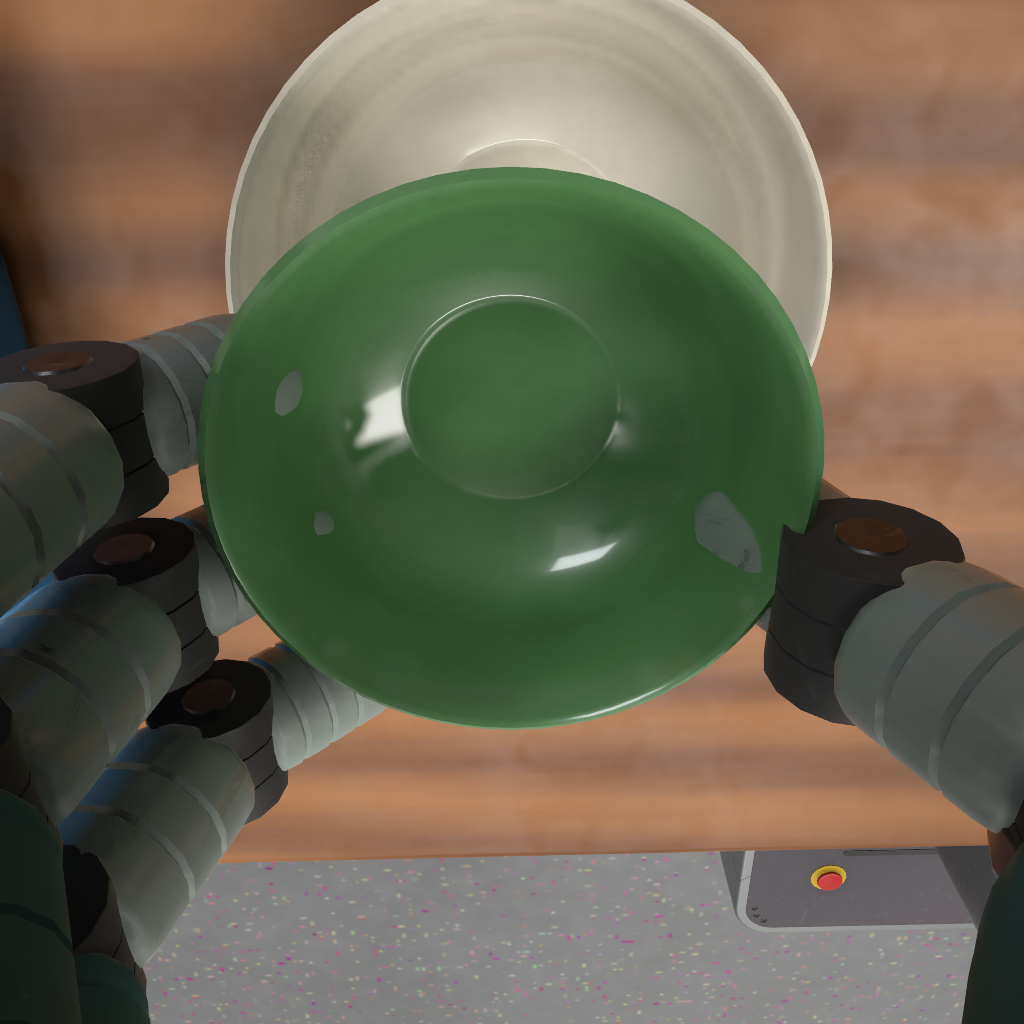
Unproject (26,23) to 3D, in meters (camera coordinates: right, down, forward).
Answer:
(-0.133, -0.133, 0.248)

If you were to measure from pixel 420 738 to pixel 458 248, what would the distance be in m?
0.250

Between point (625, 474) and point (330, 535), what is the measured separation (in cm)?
6.6

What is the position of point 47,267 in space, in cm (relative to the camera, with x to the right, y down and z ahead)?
(-14.4, -7.6, 28.1)

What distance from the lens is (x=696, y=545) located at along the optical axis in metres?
0.193

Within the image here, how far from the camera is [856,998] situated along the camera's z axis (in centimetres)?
182.3

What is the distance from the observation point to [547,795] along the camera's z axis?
394mm

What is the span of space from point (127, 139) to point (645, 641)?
8.15 inches

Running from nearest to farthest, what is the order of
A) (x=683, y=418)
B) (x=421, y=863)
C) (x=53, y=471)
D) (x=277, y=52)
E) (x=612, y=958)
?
(x=53, y=471), (x=683, y=418), (x=277, y=52), (x=421, y=863), (x=612, y=958)

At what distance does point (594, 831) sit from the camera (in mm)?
405

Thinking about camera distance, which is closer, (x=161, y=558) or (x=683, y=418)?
(x=161, y=558)

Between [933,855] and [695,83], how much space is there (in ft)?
4.079

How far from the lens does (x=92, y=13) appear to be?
0.247 metres

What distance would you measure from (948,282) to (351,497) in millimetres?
204

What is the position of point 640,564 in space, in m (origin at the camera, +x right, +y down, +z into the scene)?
(0.029, 0.012, 0.203)

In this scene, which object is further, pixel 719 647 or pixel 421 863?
pixel 421 863

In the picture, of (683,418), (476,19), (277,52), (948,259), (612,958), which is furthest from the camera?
(612,958)

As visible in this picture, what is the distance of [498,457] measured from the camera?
0.206 metres

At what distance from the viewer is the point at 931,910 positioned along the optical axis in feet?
4.139

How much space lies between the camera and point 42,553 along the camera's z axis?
13.1 centimetres

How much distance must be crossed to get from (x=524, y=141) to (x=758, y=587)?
0.152 m

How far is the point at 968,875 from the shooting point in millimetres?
973

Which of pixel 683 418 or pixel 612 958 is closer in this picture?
pixel 683 418
